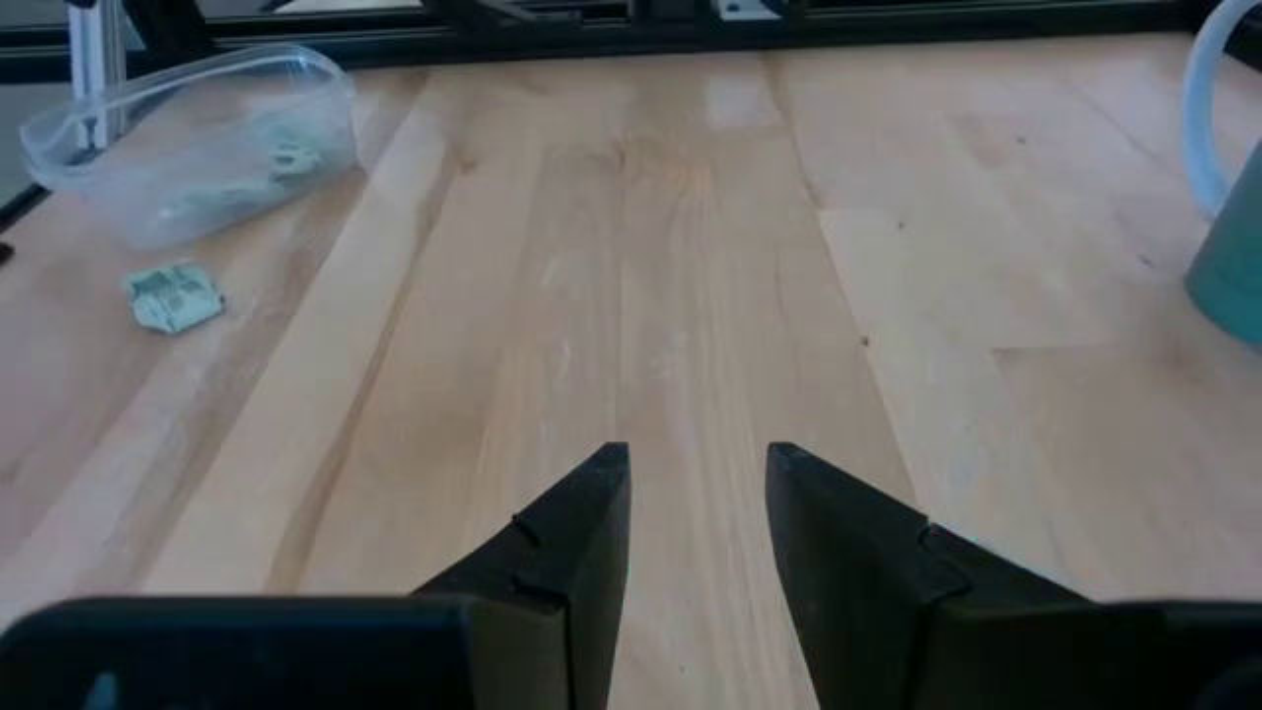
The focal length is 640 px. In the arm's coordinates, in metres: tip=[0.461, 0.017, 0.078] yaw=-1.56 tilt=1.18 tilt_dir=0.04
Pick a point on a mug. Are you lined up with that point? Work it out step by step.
Mug: at (1225, 275)
Spot straight below the gripper: (695, 664)
Error right in the picture ≈ 0.206 m
Error up in the picture ≈ 0.129 m
Picture right, in the arm's axes = (cos(yaw), sin(yaw)) = (cos(-1.56), sin(-1.56)) = (0.011, -1.000)
Picture up, in the arm's axes = (-sin(yaw), cos(yaw)) = (1.000, 0.011)
Move = error right × picture right + error up × picture up = 0.206 × (0.011, -1.000) + 0.129 × (1.000, 0.011) = (0.131, -0.205) m
Target = tip + move = (0.461, 0.017) + (0.131, -0.205) = (0.592, -0.188) m
Length of the move = √(0.131² + (-0.205)²) = 0.243 m
Lined up (within 0.02 m)? 0.243 ≥ 0.02, so no
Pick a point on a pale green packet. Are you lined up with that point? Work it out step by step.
Pale green packet: at (172, 294)
Spot straight below the gripper: (695, 664)
Error right in the picture ≈ -0.222 m
Error up in the picture ≈ 0.155 m
Picture right, in the arm's axes = (cos(yaw), sin(yaw)) = (cos(-1.56), sin(-1.56)) = (0.011, -1.000)
Picture up, in the arm's axes = (-sin(yaw), cos(yaw)) = (1.000, 0.011)
Move = error right × picture right + error up × picture up = -0.222 × (0.011, -1.000) + 0.155 × (1.000, 0.011) = (0.153, 0.224) m
Target = tip + move = (0.461, 0.017) + (0.153, 0.224) = (0.614, 0.241) m
Length of the move = √(0.153² + 0.224²) = 0.271 m
Lined up (within 0.02 m)? 0.271 ≥ 0.02, so no
